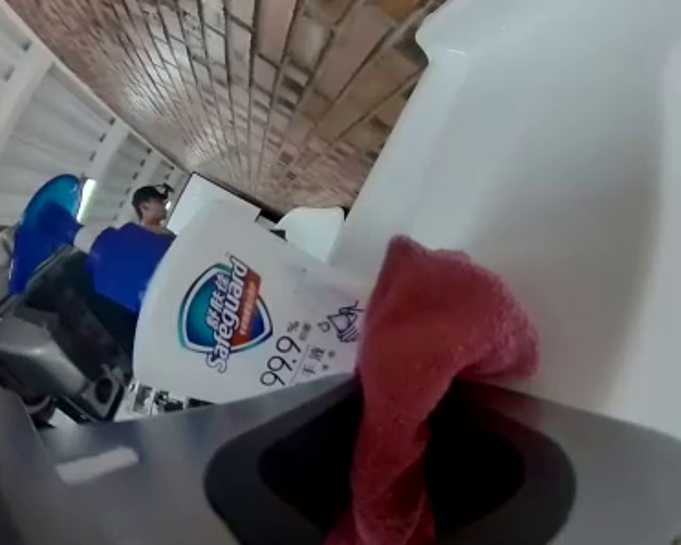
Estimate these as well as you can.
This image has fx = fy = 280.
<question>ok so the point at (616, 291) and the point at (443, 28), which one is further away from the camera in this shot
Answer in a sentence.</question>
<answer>The point at (443, 28) is the more distant one.</answer>
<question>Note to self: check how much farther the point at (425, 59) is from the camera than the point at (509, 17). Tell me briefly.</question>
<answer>Around 0.147 m, I think.</answer>
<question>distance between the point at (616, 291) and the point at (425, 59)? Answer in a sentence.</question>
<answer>That's roughly 0.348 m.</answer>
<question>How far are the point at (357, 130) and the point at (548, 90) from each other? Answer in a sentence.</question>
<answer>I'd say 0.504 m.</answer>
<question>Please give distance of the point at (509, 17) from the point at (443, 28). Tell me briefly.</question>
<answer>Approximately 0.086 m.</answer>
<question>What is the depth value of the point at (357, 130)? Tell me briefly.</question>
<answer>Roughly 0.556 m.</answer>
